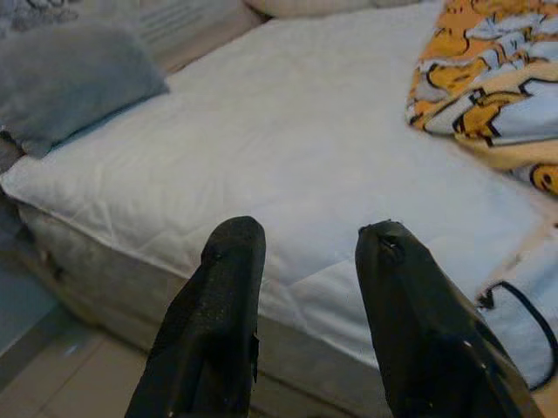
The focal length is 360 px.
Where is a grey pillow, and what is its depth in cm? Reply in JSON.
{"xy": [68, 74], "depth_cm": 81.9}
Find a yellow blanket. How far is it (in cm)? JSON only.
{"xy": [485, 89], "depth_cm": 46.7}
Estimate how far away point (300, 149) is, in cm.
59.0
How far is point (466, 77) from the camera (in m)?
0.613
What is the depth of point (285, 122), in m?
0.677
